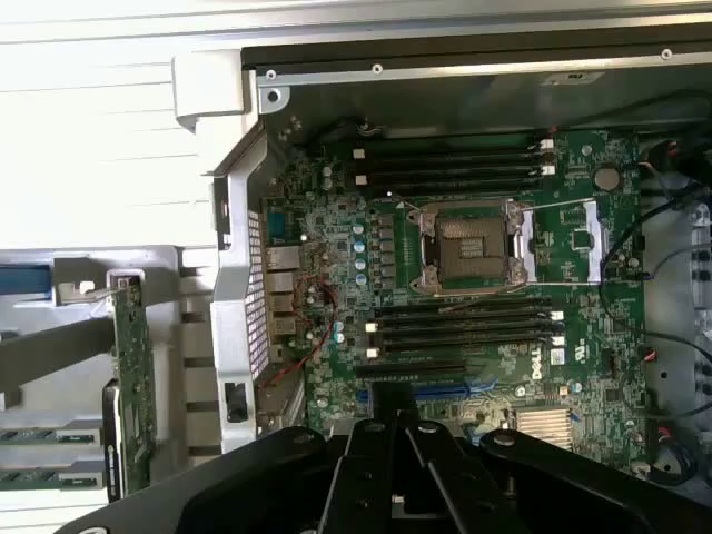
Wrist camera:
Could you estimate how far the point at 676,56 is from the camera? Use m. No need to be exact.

The range from the camera to the point at 676,56 is 0.21 m.

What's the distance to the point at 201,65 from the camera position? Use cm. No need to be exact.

The depth of the point at 201,65 is 21 cm.

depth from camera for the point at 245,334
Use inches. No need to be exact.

In this image, the depth of the point at 245,334 is roughly 8 in.

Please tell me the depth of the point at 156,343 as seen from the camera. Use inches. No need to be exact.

Looking through the camera, the point at 156,343 is about 15 in away.

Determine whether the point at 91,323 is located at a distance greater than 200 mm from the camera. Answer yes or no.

yes

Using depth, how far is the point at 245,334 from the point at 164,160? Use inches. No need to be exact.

Taking depth into account, the point at 245,334 and the point at 164,160 are 9 in apart.

